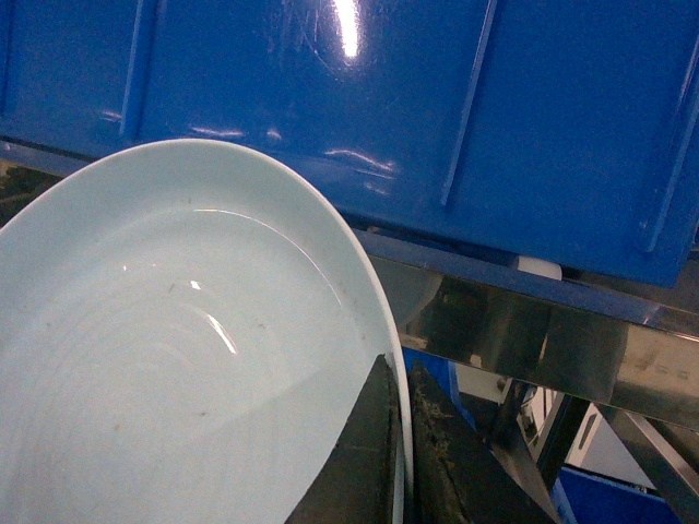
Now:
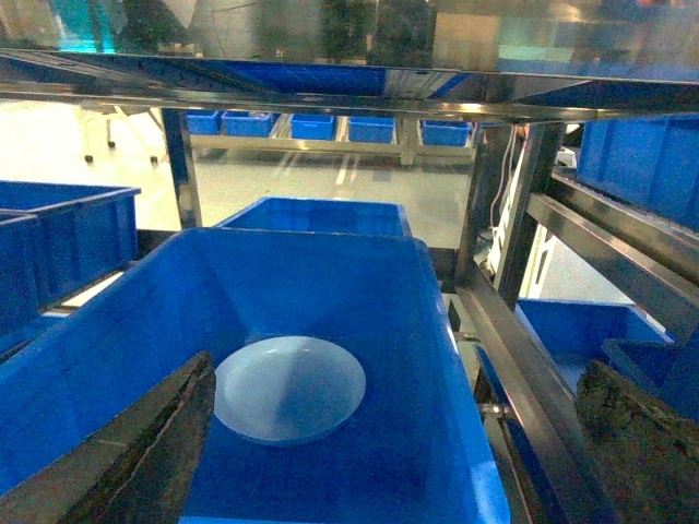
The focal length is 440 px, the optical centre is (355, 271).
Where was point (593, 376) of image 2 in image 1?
on the gripper
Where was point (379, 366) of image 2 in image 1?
out of view
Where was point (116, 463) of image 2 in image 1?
on the gripper
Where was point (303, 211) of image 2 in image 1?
hidden
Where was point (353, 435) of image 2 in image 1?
out of view
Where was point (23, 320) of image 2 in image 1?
hidden
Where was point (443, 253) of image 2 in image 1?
[486, 407]
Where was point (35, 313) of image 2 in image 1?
hidden
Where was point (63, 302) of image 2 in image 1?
hidden
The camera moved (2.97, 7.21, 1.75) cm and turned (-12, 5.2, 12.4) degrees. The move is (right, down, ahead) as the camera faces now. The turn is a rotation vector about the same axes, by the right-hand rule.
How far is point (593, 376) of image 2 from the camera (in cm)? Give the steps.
Match in image 1: it moves with the camera, so can't triangulate
Estimated depth ~ 9.7 cm
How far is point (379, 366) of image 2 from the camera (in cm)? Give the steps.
Match in image 1: out of view, so can't triangulate
Estimated depth ~ 58.8 cm
